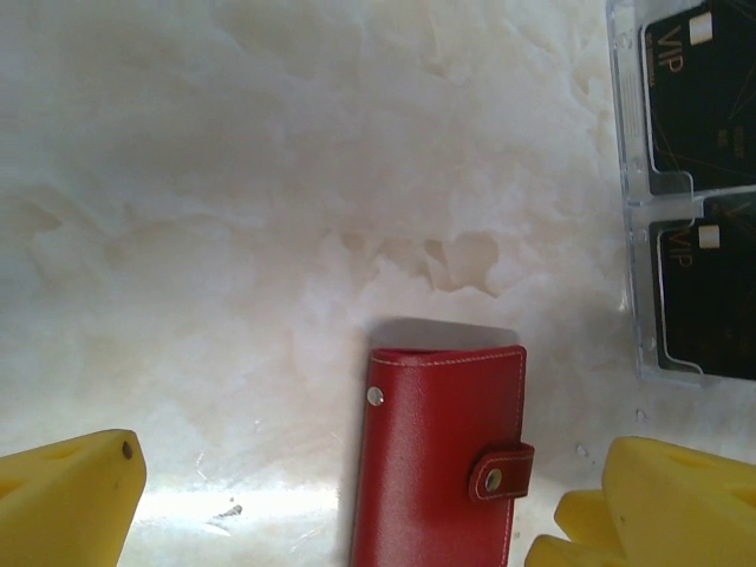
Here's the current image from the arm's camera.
With the dark credit card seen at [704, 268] as the goal, is the required motion of the card holder seen at [444, 467] to the left or to the right in the image? -> right
The gripper should steer clear of the card holder seen at [444, 467]. Does that mean moving down or up in the image? -> up
Is a 9 cm forward movement of the gripper going to undershoot the card holder seen at [444, 467] with the fingertips? -> no
